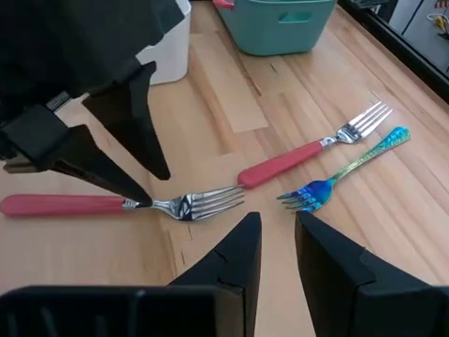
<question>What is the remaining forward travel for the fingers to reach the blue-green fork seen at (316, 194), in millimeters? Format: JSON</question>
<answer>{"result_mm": 159}</answer>
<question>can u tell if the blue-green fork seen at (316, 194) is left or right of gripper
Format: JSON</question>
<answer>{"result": "right"}</answer>
